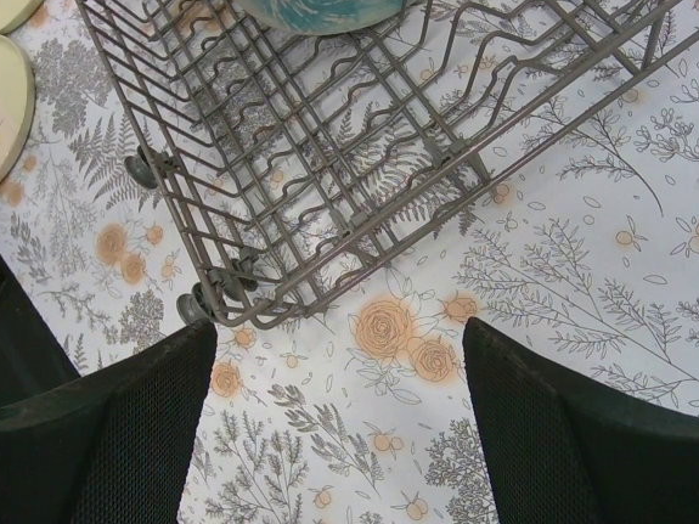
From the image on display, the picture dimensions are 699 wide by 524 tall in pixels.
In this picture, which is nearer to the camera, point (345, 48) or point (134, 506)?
point (134, 506)

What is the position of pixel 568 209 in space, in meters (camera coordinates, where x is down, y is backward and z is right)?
(-0.033, -0.301, 0.137)

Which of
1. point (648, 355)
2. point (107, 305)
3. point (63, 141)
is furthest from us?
point (63, 141)

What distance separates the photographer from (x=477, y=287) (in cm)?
31.6

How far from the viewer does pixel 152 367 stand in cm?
10.0

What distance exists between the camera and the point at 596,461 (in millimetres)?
71

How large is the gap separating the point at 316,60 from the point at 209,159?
0.127 m

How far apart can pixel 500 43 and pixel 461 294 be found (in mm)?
177

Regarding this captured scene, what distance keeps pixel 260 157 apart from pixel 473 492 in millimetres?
296

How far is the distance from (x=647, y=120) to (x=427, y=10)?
171 millimetres

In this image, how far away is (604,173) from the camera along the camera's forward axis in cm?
29.6

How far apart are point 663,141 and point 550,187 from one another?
0.067 meters

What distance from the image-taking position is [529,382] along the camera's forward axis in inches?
3.76

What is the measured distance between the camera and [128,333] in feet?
1.422

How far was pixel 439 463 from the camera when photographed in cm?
31.0

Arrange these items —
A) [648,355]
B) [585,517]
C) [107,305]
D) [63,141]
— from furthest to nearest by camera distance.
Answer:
[63,141]
[107,305]
[648,355]
[585,517]

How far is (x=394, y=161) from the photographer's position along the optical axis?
1.154 feet

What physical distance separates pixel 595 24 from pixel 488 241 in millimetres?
154

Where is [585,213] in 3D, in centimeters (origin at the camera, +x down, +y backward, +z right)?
(-3.0, -29.7, 14.6)

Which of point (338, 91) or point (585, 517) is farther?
point (338, 91)

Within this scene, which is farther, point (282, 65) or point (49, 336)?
point (49, 336)

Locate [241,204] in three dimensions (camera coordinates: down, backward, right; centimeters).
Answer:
(-4.8, -40.1, -9.1)

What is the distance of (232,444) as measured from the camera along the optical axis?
0.374 meters
